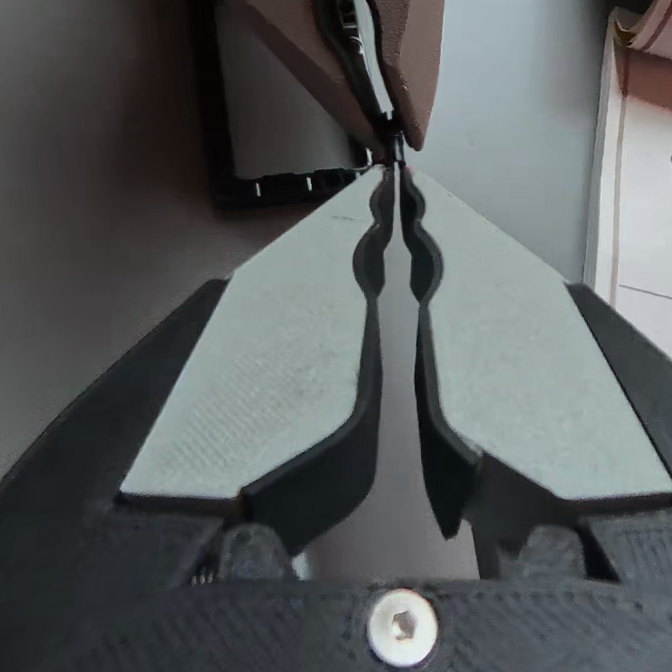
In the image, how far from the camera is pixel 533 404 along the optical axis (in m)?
0.075

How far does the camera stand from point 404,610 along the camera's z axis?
57 mm

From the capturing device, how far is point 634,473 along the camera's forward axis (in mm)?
67

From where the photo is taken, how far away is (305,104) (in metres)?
0.187

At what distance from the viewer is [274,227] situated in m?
0.181

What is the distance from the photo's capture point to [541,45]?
200mm

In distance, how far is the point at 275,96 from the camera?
186 millimetres

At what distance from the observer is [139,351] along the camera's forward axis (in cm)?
8.8

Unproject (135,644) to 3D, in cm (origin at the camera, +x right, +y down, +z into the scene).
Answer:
(-1.6, 2.4, 5.7)

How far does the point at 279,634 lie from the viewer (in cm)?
5.6
